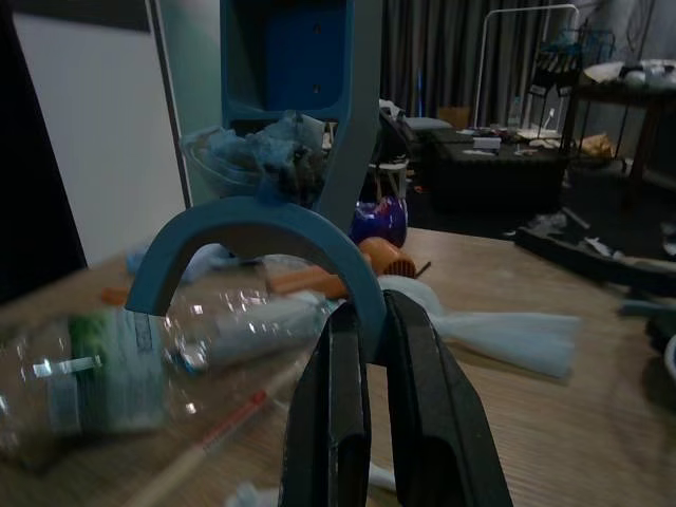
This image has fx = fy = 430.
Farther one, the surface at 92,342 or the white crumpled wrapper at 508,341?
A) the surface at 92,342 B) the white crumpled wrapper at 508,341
B
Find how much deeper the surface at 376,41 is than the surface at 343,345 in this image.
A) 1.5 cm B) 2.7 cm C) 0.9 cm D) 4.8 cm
D
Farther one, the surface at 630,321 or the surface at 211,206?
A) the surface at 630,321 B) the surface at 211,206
A
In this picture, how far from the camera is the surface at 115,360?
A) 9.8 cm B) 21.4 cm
B
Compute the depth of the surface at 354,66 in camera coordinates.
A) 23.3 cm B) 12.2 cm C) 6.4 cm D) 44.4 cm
B
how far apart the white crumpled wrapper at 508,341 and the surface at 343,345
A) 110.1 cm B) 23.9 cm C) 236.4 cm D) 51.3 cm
B
